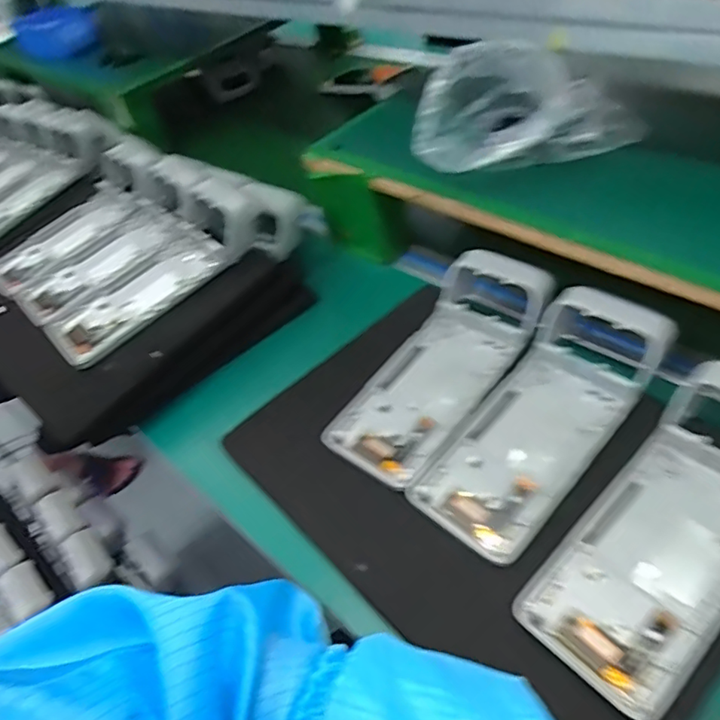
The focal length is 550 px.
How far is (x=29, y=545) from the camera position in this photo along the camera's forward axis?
0.696m

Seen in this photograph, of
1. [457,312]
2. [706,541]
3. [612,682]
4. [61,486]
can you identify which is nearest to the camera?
[612,682]

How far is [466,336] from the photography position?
47.7 cm

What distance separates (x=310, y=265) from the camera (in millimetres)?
585

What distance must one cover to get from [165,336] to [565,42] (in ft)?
1.376

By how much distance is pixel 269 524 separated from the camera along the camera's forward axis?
49.3 cm

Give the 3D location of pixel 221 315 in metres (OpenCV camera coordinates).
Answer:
(-0.121, -0.038, 0.479)

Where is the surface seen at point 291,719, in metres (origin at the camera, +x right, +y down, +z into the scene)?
(-0.027, 0.141, 0.215)

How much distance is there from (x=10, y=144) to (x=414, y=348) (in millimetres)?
581

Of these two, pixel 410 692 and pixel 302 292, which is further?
pixel 302 292

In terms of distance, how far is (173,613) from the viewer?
21.5 centimetres

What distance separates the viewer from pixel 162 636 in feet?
0.680

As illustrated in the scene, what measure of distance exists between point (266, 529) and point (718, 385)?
0.370 metres

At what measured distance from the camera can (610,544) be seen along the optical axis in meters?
0.338

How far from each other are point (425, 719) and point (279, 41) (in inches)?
43.16

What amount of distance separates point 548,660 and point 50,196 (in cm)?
65.7

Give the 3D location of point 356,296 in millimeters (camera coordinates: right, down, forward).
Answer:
(-4, -66, 573)

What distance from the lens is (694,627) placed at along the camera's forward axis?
0.299m

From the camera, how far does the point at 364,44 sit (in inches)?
42.85

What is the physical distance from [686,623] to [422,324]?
0.936 feet

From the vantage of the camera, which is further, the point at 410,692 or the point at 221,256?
the point at 221,256

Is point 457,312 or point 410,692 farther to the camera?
point 457,312

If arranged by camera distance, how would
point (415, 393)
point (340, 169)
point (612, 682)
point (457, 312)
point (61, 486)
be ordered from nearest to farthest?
point (612, 682), point (415, 393), point (457, 312), point (340, 169), point (61, 486)
